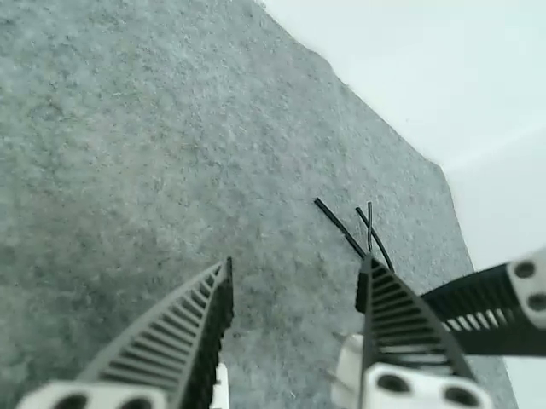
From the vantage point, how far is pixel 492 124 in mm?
674

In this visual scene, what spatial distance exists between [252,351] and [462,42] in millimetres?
501

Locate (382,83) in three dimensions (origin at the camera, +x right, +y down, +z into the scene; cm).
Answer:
(16.3, -17.9, 56.4)

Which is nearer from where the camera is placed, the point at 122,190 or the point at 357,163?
the point at 122,190

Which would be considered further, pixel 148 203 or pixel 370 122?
pixel 370 122

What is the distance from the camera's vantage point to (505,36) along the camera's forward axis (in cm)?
51.9

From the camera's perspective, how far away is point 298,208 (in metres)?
0.330

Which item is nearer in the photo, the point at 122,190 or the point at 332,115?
the point at 122,190

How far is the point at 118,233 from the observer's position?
197mm

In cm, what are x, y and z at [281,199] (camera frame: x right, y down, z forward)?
(0.8, -0.5, 31.6)

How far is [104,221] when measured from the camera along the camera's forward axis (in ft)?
0.639

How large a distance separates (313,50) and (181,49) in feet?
0.838

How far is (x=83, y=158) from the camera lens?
199 mm

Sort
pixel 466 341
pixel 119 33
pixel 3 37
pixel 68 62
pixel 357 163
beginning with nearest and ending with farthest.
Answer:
pixel 466 341
pixel 3 37
pixel 68 62
pixel 119 33
pixel 357 163

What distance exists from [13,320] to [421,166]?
643 mm

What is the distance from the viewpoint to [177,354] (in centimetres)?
8.5

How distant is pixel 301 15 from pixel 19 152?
38.2cm

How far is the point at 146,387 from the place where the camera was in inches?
3.01

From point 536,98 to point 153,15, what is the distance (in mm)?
623

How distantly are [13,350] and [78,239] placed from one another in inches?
2.09

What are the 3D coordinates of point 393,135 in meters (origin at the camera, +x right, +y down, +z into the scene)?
(0.199, -0.115, 0.625)

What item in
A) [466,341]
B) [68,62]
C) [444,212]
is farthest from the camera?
[444,212]

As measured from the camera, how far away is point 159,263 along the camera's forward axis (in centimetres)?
20.8
